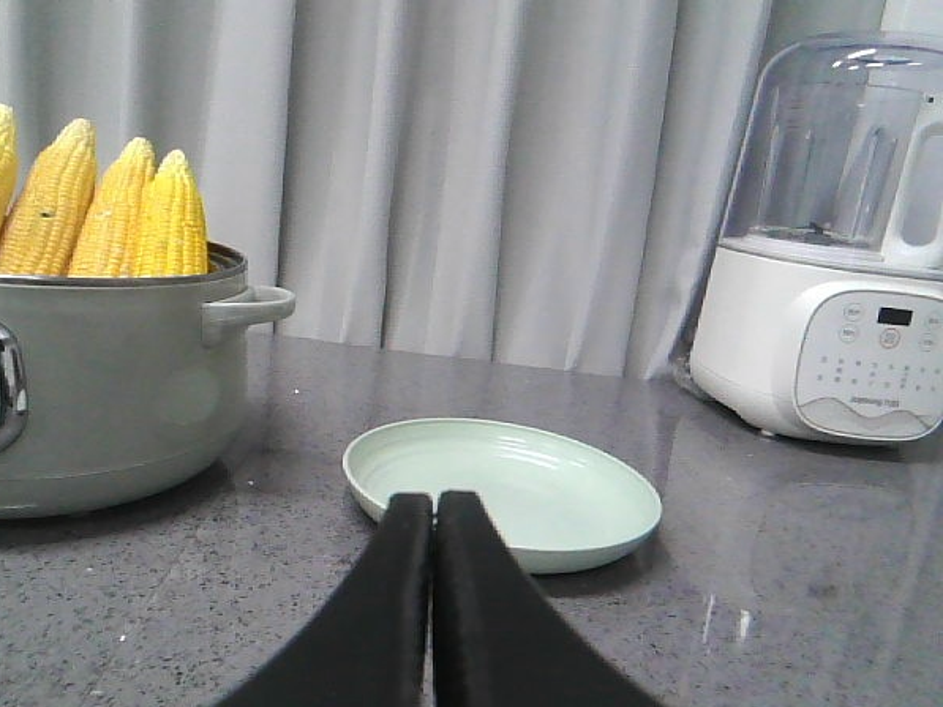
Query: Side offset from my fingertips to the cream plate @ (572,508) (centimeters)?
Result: right 9 cm
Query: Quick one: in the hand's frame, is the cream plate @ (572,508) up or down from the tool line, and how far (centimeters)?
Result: down 20 cm
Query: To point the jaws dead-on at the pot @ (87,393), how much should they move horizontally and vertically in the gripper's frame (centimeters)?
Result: left 17 cm and down 9 cm
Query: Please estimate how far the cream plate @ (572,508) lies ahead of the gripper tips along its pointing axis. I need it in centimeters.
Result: approx. 33 cm
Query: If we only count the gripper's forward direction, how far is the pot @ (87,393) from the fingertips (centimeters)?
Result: approx. 25 cm
